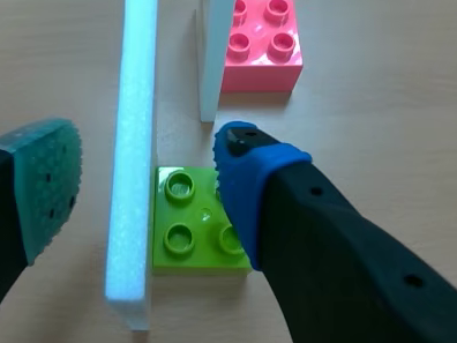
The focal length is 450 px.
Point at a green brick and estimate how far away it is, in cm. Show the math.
Location: (196, 241)
Opposite edges: (201, 168), (201, 273)
Size in pixels = 273 - 168 = 105 px
Real size ≈ 3.3 cm
Depth = focal length * real size / size in pixels = 450 * 3.3 / 105 = 14.1 cm
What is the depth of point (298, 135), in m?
0.177
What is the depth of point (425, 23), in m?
0.202
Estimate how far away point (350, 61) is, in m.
0.192
